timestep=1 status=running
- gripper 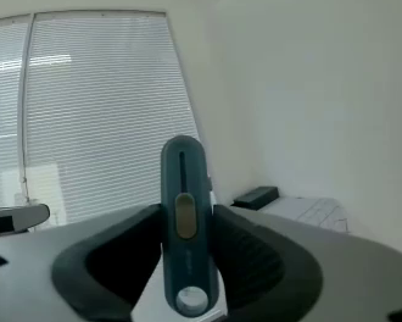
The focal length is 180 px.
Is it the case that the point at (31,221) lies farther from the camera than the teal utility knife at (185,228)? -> Yes
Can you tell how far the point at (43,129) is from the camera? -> 83.3 cm, roughly.
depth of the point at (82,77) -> 93.1 cm or so.
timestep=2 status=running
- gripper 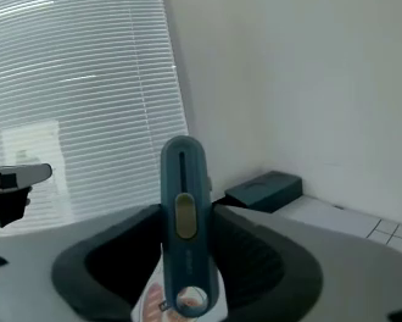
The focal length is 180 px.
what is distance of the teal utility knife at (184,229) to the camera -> 11.2 cm from the camera.
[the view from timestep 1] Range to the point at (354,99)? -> Somewhere near 59.9 cm.
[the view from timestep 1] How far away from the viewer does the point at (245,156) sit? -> Around 130.3 cm.
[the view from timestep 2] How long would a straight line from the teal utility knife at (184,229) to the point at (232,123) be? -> Looks like 69.0 cm.
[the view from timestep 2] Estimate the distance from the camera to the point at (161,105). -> Roughly 69.9 cm.
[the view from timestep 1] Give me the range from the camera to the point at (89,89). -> It's roughly 95.2 cm from the lens.
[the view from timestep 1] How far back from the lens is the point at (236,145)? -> Depth: 131.6 cm.
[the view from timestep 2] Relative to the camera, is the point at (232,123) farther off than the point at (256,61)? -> Yes
